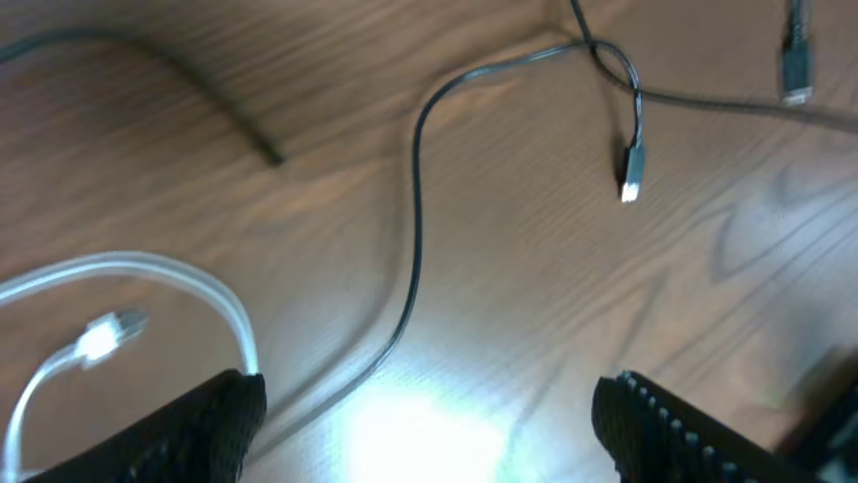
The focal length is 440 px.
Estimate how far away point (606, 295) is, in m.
0.321
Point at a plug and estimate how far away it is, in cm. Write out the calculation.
Location: (636, 152)
Opposite edges: (630, 201), (636, 144)
Size in the image = sqrt((636 - 630)**2 + (201 - 144)**2) = 57 px
Physical size ~ 4.2 cm
Depth = focal length * physical size / size in the image = 440 * 4.2 / 57 = 32.4 cm
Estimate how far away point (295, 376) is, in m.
0.256
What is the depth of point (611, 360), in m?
0.322
